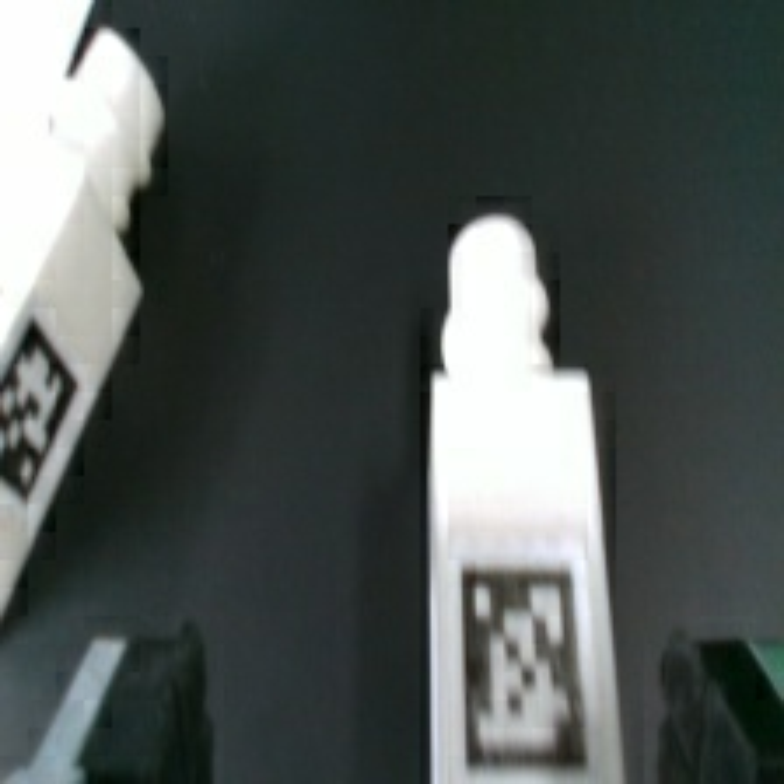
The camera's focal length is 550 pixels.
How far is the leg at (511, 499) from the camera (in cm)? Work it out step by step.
Actual span: about 3.1 cm
Opposite edges: (430, 500), (598, 498)
Apparent span = sqrt((598 - 430)^2 + (500 - 498)^2) = 168 px
Distance from the camera = focal length * actual span / apparent span = 550 * 3.1 / 168 = 10.1 cm
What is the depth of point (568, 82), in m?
0.166
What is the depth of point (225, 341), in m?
0.146
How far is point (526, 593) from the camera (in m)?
0.098
